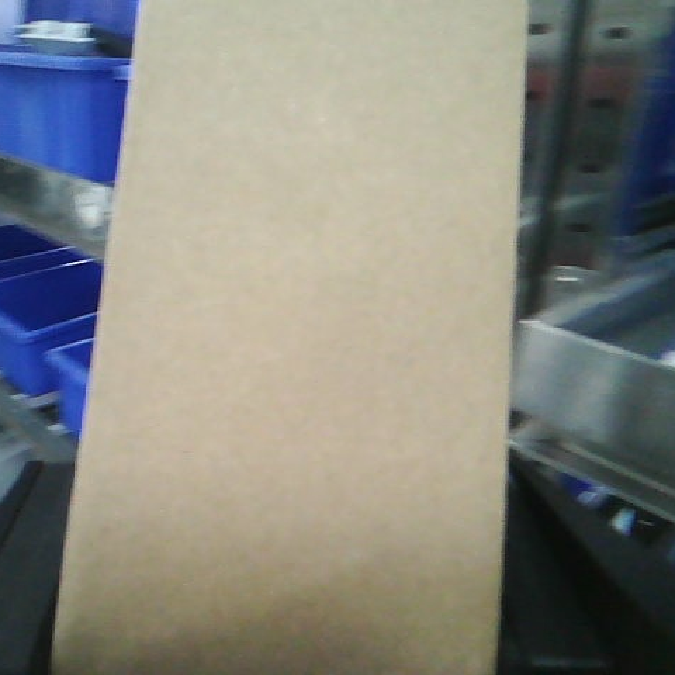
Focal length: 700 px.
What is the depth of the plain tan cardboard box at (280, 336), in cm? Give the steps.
Real size ≈ 5.0 cm
Endpoints: (100, 328), (507, 347)
Size in the image = √((507 - 100)² + (347 - 328)²) = 407 px
Depth = focal length · real size / size in the image = 700 · 5.0 / 407 = 8.6 cm
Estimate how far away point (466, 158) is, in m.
0.086
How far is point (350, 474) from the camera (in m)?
0.083
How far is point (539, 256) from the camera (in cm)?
61.1
